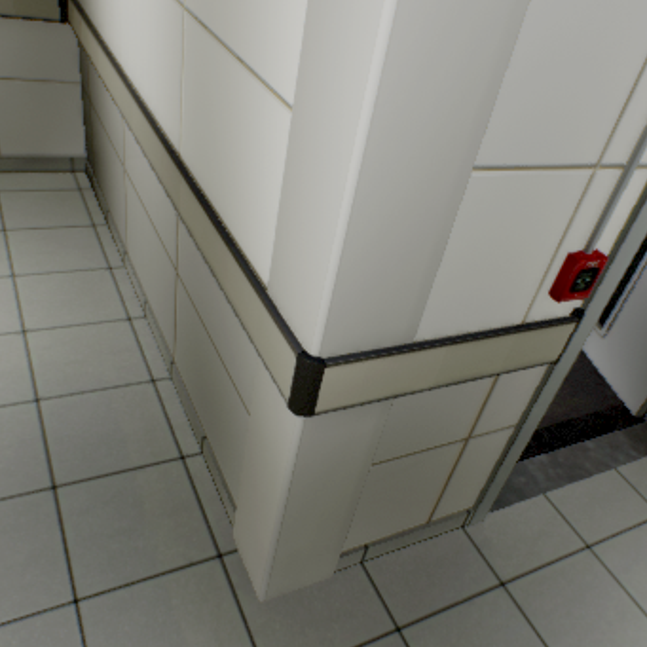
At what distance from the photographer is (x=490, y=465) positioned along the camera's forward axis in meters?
2.33

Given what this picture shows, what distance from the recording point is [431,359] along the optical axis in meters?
1.63

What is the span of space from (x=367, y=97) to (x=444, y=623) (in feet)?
6.19

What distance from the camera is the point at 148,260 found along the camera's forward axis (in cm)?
310

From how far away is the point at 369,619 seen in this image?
213 centimetres

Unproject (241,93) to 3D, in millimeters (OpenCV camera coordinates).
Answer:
(-217, -616, 1699)

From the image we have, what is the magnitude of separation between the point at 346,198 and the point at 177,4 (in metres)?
1.30

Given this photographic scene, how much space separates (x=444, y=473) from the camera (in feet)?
7.20

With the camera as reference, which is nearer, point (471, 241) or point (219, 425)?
point (471, 241)

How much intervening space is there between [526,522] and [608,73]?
1.93m

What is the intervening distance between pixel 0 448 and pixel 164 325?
0.89 metres

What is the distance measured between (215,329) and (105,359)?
102cm

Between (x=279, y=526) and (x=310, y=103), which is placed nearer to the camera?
(x=310, y=103)

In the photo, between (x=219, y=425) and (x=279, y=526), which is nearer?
(x=279, y=526)

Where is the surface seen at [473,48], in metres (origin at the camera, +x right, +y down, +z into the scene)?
(0.28, -0.50, 1.13)

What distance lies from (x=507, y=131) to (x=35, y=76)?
3714 millimetres

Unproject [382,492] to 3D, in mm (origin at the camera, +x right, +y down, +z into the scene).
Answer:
(209, 593, 2073)

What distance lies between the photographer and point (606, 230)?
171 cm

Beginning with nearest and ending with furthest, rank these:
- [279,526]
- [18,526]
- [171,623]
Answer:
[279,526], [171,623], [18,526]

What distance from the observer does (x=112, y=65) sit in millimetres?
2925

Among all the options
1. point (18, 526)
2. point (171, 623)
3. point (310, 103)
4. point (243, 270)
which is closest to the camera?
point (310, 103)

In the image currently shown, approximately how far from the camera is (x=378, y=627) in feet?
6.95

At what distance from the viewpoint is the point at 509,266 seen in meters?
1.61
